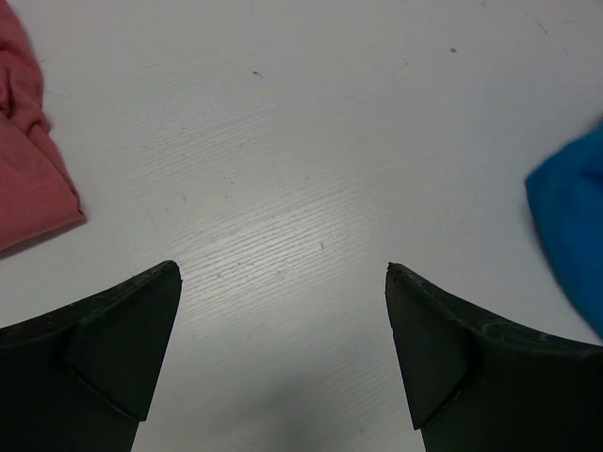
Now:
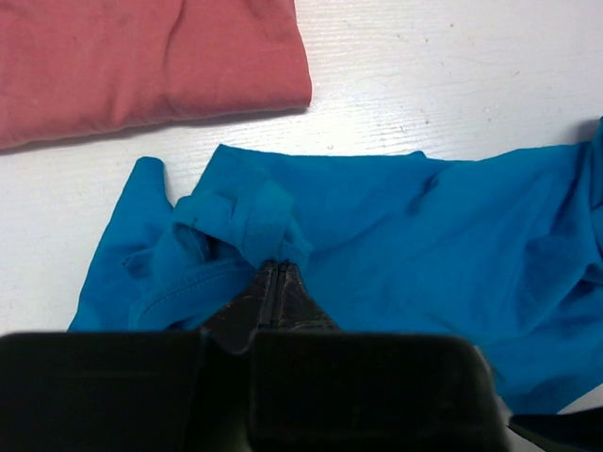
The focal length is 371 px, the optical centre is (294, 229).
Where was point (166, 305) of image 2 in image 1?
out of view
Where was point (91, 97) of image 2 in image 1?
out of view
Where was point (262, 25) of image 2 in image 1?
[23, 173]
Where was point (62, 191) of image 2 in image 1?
out of view
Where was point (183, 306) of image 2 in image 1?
out of view
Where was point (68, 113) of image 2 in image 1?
out of view
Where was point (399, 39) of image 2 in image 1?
[145, 149]
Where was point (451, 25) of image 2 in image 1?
[183, 128]
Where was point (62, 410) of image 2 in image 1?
on the gripper
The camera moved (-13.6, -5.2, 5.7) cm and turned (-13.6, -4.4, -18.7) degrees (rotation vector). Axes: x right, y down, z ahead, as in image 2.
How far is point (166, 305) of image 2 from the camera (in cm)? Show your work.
Match in image 1: out of view, so can't triangulate
Estimated depth ≈ 18.4 cm
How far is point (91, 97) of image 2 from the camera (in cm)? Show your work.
Match in image 1: out of view, so can't triangulate
Estimated depth ≈ 20.9 cm
